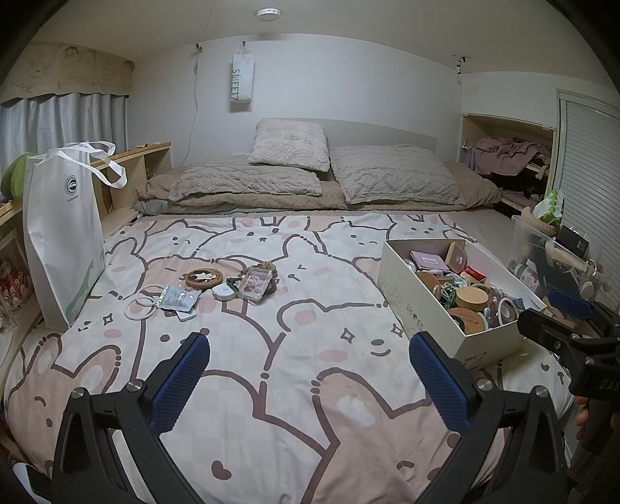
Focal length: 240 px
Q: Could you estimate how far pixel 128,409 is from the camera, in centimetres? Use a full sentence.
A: The range from the camera to pixel 128,409 is 4.9 cm.
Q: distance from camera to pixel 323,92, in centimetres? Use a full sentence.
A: From the lens, pixel 323,92 is about 114.1 cm away.
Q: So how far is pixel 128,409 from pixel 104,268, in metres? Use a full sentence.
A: As the crow flies, pixel 128,409 to pixel 104,268 is 0.721 m.
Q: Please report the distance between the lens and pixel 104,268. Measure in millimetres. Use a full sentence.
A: Measured from the camera, pixel 104,268 is 518 mm away.
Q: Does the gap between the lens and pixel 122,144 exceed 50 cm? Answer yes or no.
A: Yes
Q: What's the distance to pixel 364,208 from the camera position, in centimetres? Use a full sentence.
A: Pixel 364,208 lies at roughly 105.7 cm from the camera.
